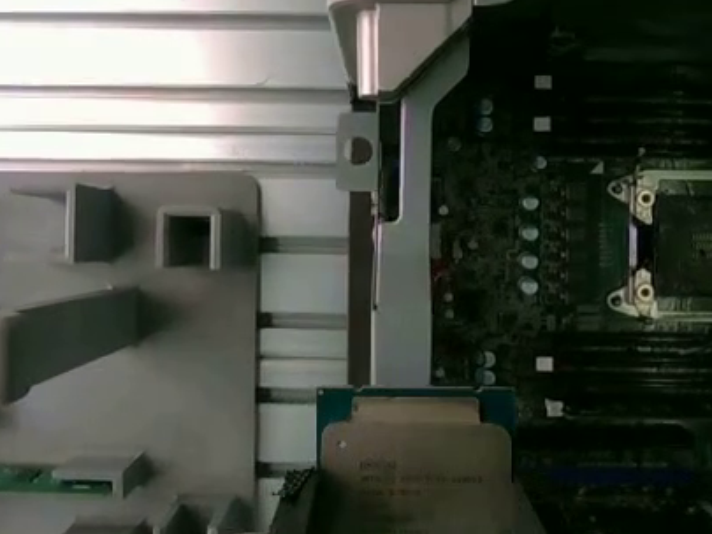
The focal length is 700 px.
Looking through the camera, the open socket at (x=704, y=243) is about 0.340 meters away.
The cpu at (x=417, y=506) lies at roughly 0.158 meters from the camera.
The depth at the spot at (x=210, y=438) is 0.372 meters.
